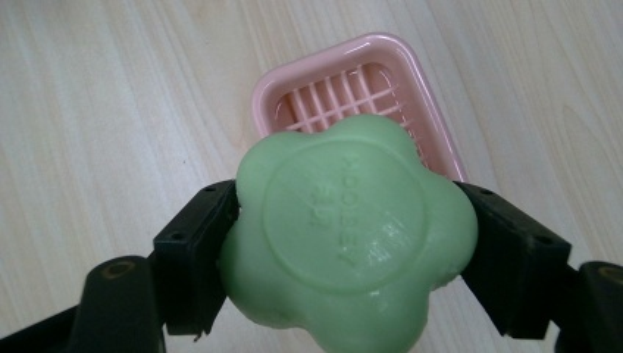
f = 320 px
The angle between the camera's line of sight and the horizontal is 87 deg.
